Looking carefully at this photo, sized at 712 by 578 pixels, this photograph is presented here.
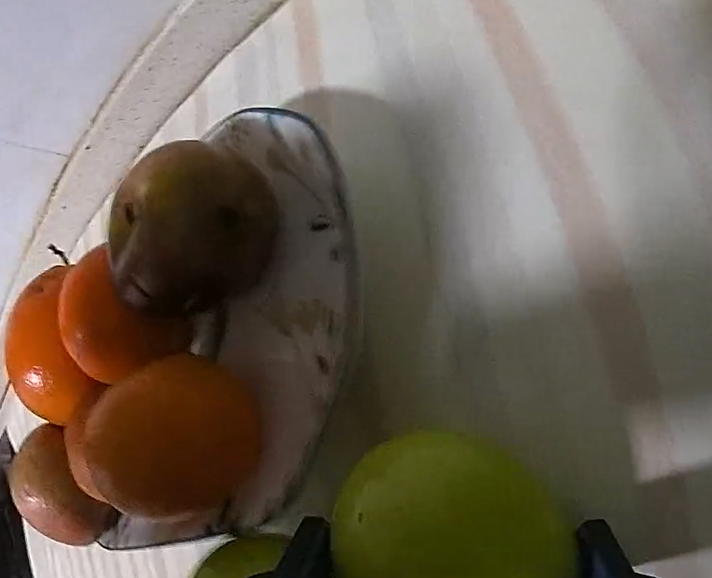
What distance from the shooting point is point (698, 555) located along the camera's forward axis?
8.7 centimetres

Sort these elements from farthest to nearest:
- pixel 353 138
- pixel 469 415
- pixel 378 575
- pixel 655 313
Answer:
pixel 353 138
pixel 469 415
pixel 655 313
pixel 378 575

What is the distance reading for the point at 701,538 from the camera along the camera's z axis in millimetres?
88

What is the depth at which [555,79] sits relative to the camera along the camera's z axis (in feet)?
0.45

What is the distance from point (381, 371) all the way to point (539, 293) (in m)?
0.06

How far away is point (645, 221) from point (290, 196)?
11.9cm

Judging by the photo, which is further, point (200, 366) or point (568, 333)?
point (200, 366)

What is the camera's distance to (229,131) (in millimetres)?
198

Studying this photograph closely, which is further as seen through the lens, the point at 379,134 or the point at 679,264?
the point at 379,134

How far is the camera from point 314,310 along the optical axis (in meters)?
0.17

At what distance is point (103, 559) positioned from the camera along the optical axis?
31.1 centimetres

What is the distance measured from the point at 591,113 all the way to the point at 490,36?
0.05 meters

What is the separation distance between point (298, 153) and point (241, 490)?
4.47 inches

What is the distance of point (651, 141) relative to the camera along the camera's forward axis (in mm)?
114

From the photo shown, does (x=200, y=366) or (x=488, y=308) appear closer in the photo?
(x=488, y=308)

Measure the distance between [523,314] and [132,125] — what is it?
11.33 inches

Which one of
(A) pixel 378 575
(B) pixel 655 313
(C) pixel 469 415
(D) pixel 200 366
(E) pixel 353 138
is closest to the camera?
(A) pixel 378 575

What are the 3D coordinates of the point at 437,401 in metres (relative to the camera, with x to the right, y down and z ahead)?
(0.023, 0.032, 0.143)

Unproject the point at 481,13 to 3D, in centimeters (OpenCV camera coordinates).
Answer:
(3.8, -9.9, 15.9)

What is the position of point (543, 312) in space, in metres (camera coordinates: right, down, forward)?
(0.048, 0.005, 0.127)

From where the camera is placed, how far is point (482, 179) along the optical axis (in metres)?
0.15

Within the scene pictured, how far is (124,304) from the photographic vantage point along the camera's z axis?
186mm

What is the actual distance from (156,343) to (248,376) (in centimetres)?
4.2
